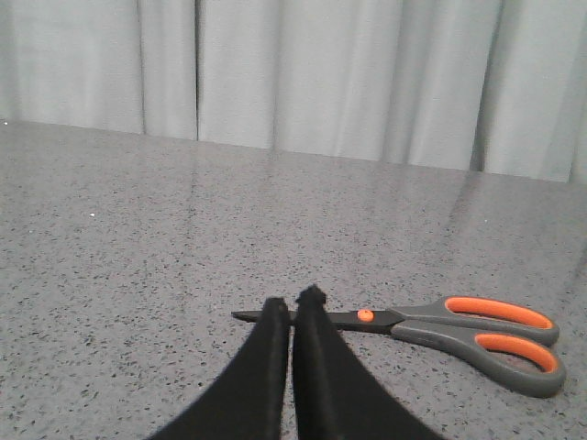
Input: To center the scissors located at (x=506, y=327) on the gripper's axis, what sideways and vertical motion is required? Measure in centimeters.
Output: right 13.4, down 10.0
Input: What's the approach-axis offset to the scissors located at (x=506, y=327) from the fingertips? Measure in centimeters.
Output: 13.8
